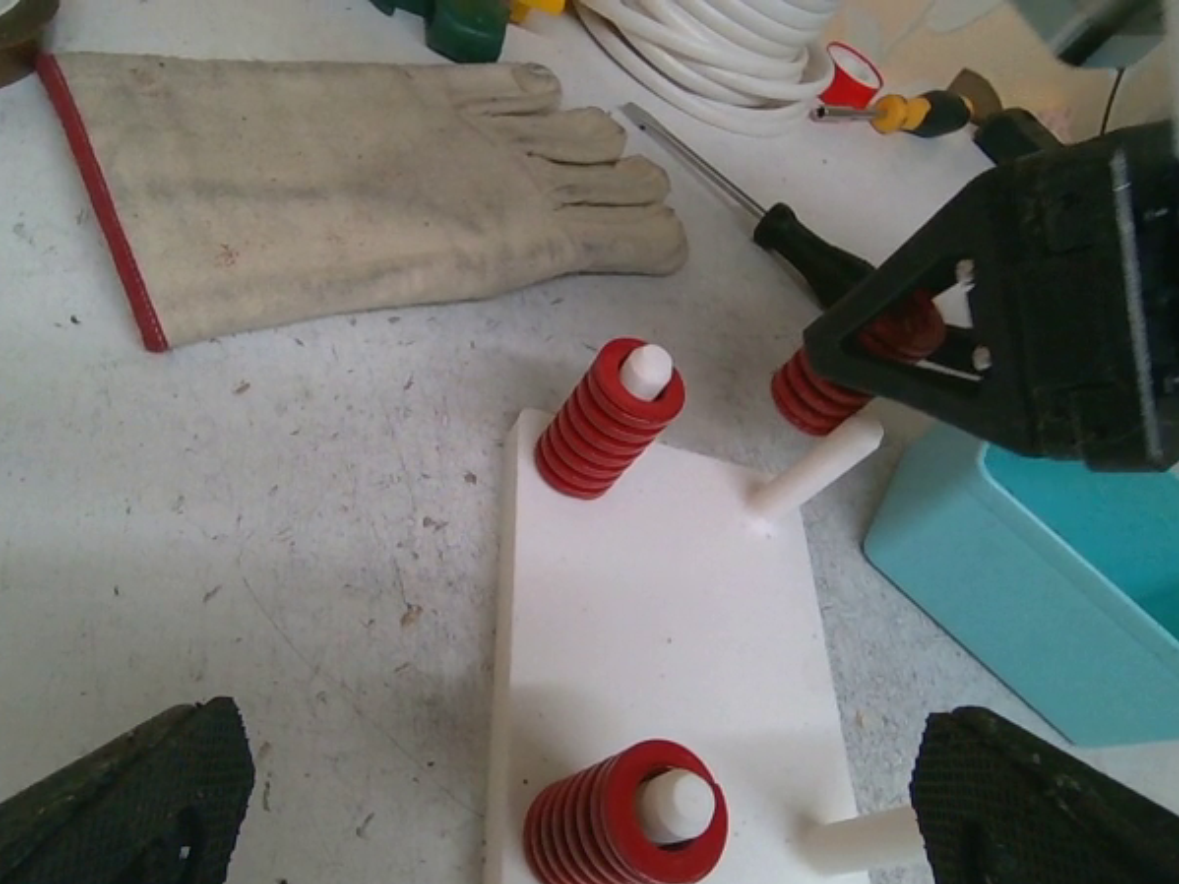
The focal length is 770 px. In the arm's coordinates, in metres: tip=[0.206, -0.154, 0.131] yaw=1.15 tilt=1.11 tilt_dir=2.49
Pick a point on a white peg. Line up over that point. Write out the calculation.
White peg: pixel (859, 434)
Going straight down, the gripper lands at: (377, 882)
Gap right in the image: about 0.118 m
Gap up in the image: about 0.127 m
Image right, in the arm's axes = (cos(yaw), sin(yaw)) = (cos(1.15), sin(1.15)) = (0.408, 0.913)
Image up, in the arm's axes = (-sin(yaw), cos(yaw)) = (-0.913, 0.408)
Move = gap right * image right + gap up * image up = 0.118 * (0.408, 0.913) + 0.127 * (-0.913, 0.408) = (-0.068, 0.160) m
Goal = tip + move = (0.206, -0.154) + (-0.068, 0.160) = (0.138, 0.006) m
Length of the move = sqrt((-0.068)^2 + 0.160^2) = 0.174 m
Lined up already (within 0.02 m)? 0.174 >= 0.02, so no
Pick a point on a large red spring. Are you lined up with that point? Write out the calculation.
Large red spring: pixel (587, 847)
Going straight down, the gripper lands at: (377, 882)
Gap right in the image: about 0.035 m
Gap up in the image: about 0.003 m
Image right, in the arm's axes = (cos(yaw), sin(yaw)) = (cos(1.15), sin(1.15)) = (0.408, 0.913)
Image up, in the arm's axes = (-sin(yaw), cos(yaw)) = (-0.913, 0.408)
Move = gap right * image right + gap up * image up = 0.035 * (0.408, 0.913) + 0.003 * (-0.913, 0.408) = (0.012, 0.033) m
Goal = tip + move = (0.206, -0.154) + (0.012, 0.033) = (0.218, -0.121) m
Length of the move = sqrt(0.012^2 + 0.033^2) = 0.035 m
Lined up (within 0.02 m)? 0.035 >= 0.02, so no
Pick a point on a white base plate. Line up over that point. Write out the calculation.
White base plate: pixel (658, 611)
Going straight down, the gripper lands at: (377, 882)
Gap right in the image: about 0.076 m
Gap up in the image: about 0.084 m
Image right, in the arm's axes = (cos(yaw), sin(yaw)) = (cos(1.15), sin(1.15)) = (0.408, 0.913)
Image up, in the arm's axes = (-sin(yaw), cos(yaw)) = (-0.913, 0.408)
Move = gap right * image right + gap up * image up = 0.076 * (0.408, 0.913) + 0.084 * (-0.913, 0.408) = (-0.046, 0.104) m
Goal = tip + move = (0.206, -0.154) + (-0.046, 0.104) = (0.160, -0.050) m
Length of the move = sqrt((-0.046)^2 + 0.104^2) = 0.114 m
Lined up already (within 0.02 m)? 0.114 >= 0.02, so no
